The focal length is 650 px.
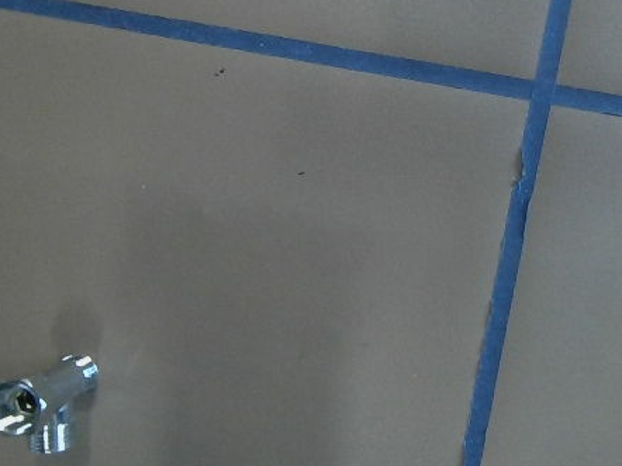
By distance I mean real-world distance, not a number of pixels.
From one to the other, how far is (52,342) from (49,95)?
4.99 inches

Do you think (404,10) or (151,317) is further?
(151,317)

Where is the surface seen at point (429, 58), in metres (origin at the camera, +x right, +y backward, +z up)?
(0.059, -0.316, 0.086)

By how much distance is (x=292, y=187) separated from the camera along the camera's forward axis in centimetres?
32.8

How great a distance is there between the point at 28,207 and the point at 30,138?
3.5 centimetres

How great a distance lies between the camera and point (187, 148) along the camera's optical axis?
0.334 metres

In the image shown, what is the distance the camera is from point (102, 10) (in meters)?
0.337

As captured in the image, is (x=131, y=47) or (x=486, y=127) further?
(x=131, y=47)

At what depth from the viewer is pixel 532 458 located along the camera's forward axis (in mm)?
316

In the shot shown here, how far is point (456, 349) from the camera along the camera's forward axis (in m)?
0.319

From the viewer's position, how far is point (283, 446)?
0.332 meters

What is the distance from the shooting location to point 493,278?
0.316 metres

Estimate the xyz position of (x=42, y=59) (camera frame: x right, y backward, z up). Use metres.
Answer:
(-0.136, -0.343, 0.088)

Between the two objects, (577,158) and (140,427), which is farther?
(140,427)

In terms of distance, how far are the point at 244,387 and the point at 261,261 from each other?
65 millimetres

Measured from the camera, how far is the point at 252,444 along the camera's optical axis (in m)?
0.335

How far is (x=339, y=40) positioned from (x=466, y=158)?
3.38 inches

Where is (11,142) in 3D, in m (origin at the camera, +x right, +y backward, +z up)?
(-0.152, -0.346, 0.046)

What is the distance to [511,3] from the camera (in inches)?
12.21

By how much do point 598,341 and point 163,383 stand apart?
0.219 metres

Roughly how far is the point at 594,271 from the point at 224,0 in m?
0.227
